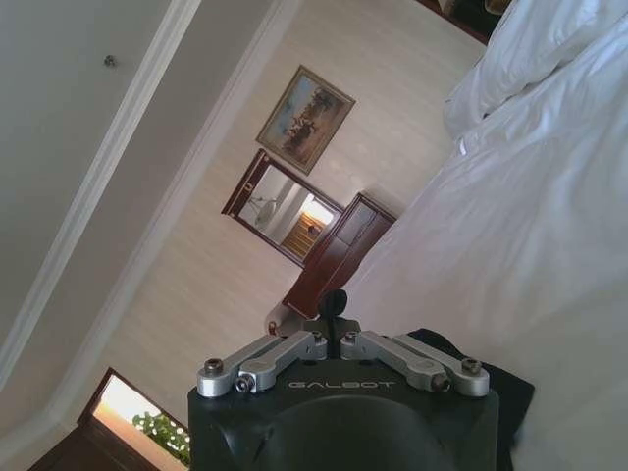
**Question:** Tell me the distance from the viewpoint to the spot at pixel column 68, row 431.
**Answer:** 4.32 meters

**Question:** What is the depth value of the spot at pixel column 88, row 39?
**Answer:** 2.19 meters

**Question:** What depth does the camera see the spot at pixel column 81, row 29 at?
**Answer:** 2.12 meters

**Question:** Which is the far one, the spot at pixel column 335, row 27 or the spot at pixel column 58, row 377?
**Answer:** The spot at pixel column 58, row 377

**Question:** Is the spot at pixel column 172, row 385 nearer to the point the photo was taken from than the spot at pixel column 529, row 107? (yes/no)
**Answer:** No

